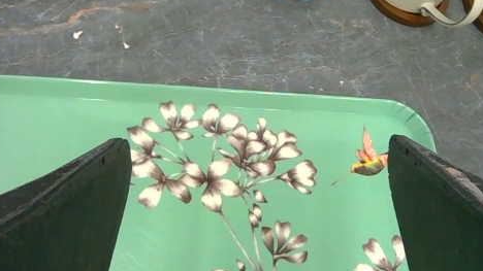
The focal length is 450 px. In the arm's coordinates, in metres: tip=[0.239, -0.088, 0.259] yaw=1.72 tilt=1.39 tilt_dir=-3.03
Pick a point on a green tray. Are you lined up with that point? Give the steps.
Green tray: at (25, 133)
Spot straight below the gripper: (195, 257)
Offset right in the picture ≈ -0.150 m
Offset up in the picture ≈ 0.095 m
Picture right, in the arm's axes = (cos(yaw), sin(yaw)) = (cos(1.72), sin(1.72)) = (-0.149, 0.989)
Picture up, in the arm's axes = (-sin(yaw), cos(yaw)) = (-0.989, -0.149)
Move = offset right * picture right + offset up * picture up = -0.150 * (-0.149, 0.989) + 0.095 * (-0.989, -0.149) = (-0.072, -0.163) m
Goal = tip + move = (0.239, -0.088) + (-0.072, -0.163) = (0.167, -0.251) m
Distance to move = sqrt((-0.072)^2 + (-0.163)^2) = 0.178 m
Lined up (within 0.02 m)? 0.178 >= 0.02, so no
